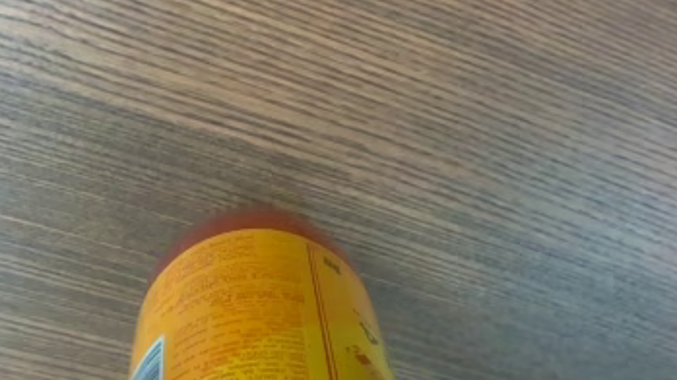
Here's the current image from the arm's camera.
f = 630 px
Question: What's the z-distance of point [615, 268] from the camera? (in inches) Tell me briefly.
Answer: The picture puts point [615, 268] at a depth of 9.7 inches.

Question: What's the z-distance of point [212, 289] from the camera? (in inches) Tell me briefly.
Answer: The picture puts point [212, 289] at a depth of 4.6 inches.

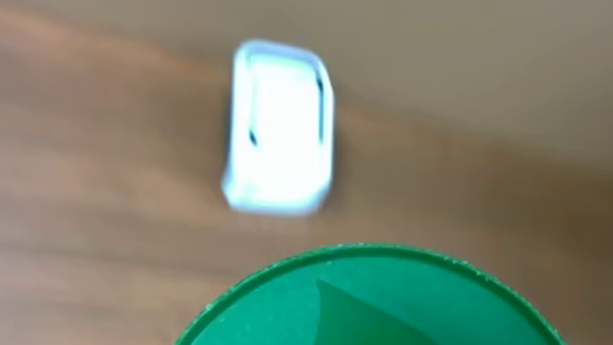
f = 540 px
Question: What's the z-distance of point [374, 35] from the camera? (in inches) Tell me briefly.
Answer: The picture puts point [374, 35] at a depth of 21.3 inches.

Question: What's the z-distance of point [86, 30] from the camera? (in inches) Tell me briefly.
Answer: The picture puts point [86, 30] at a depth of 21.7 inches.

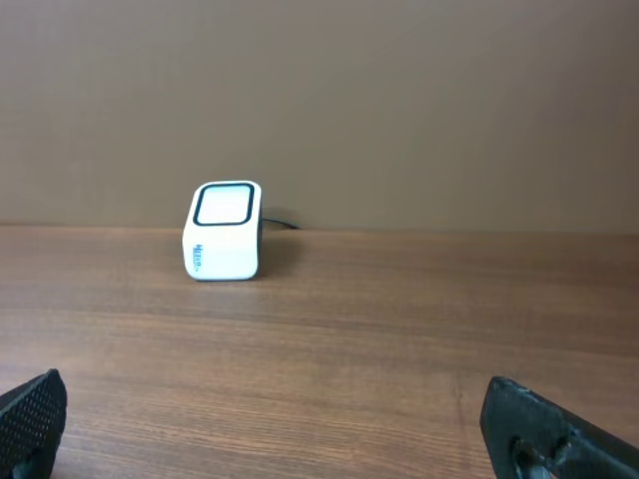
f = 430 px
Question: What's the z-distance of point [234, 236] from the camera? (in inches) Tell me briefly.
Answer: The picture puts point [234, 236] at a depth of 19.5 inches.

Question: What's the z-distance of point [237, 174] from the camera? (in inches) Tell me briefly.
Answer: The picture puts point [237, 174] at a depth of 24.5 inches.

